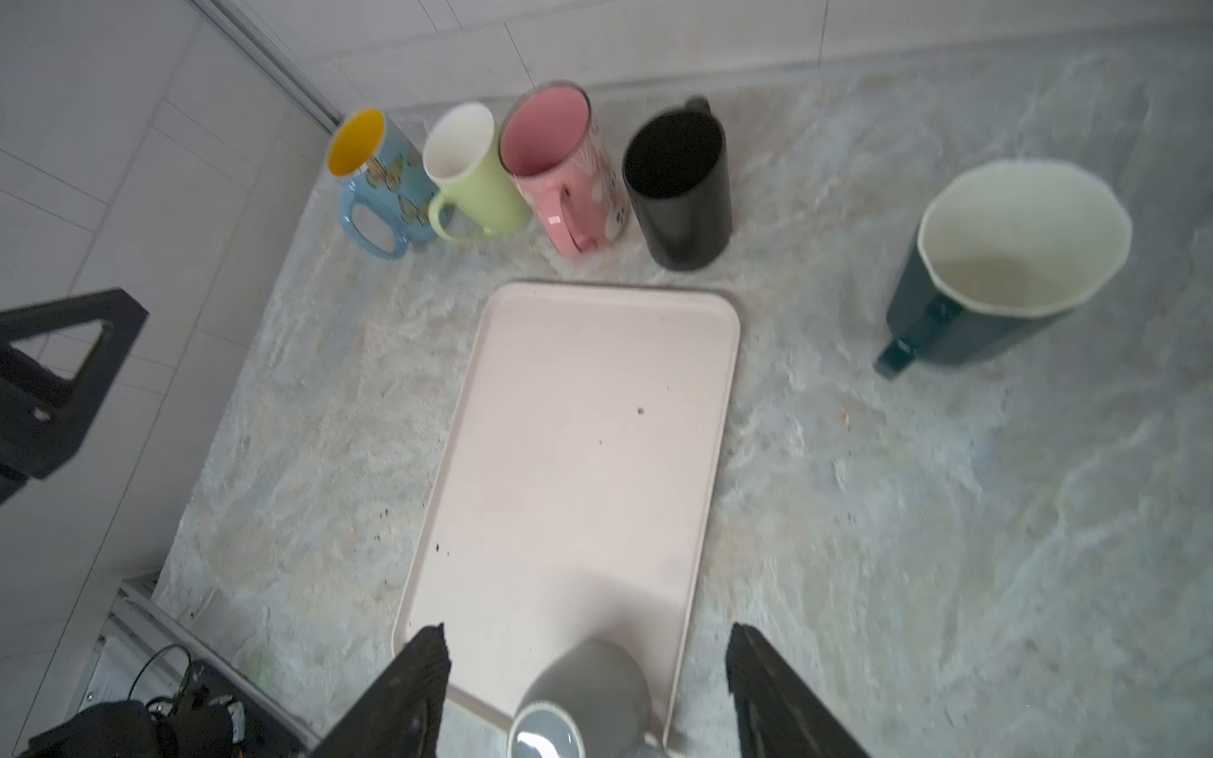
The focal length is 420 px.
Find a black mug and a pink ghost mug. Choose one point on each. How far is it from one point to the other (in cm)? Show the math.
Black mug: pixel (676, 162), depth ≈ 36.2 cm
Pink ghost mug: pixel (566, 175), depth ≈ 34.3 cm
Difference across the image ≈ 9.5 cm
Depth difference = 36.2 - 34.3 = 1.9 cm
Straight-line distance = sqrt(difference across the image^2 + depth difference^2) = sqrt(9.5^2 + 1.9^2) = 9.7 cm
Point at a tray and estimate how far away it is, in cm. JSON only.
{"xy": [566, 519], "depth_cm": 38.9}
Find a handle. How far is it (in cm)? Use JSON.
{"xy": [941, 311], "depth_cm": 22.9}
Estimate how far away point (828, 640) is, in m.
0.30
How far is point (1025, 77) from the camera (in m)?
0.34
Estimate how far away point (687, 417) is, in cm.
36.9
